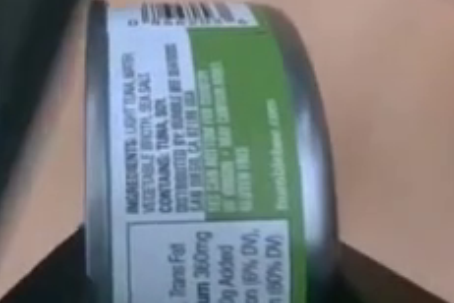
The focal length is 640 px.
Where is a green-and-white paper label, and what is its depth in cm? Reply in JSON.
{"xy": [207, 237], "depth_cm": 8.4}
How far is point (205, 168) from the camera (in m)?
0.086
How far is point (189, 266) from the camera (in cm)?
8.4
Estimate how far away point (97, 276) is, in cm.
8.2
